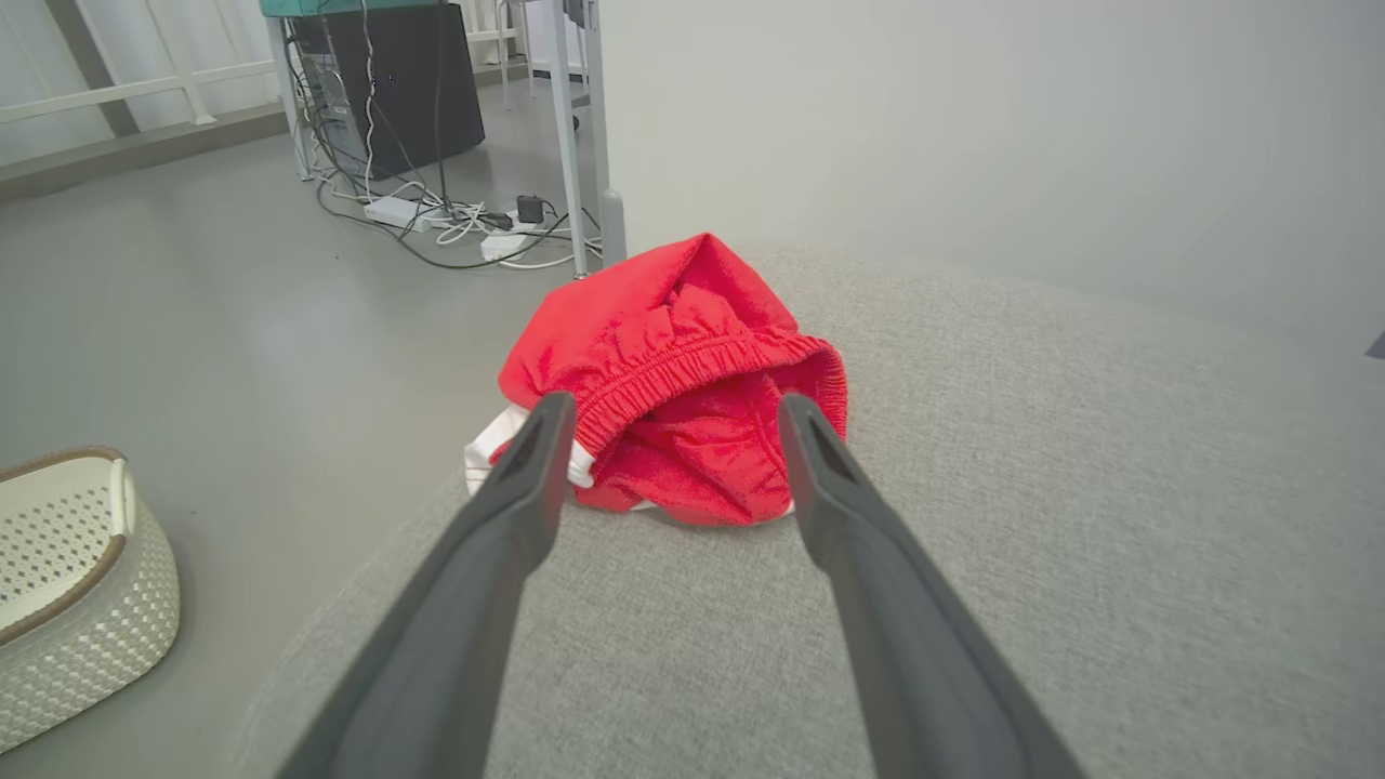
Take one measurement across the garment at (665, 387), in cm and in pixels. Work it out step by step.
Real size ≈ 12.3 cm
Edge pixels: (645, 505), (691, 238)
Size in pixels = √((691 - 645)² + (505 - 238)²) = 271 px
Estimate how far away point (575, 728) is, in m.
0.161
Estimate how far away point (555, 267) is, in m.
1.159
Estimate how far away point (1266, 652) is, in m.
0.162
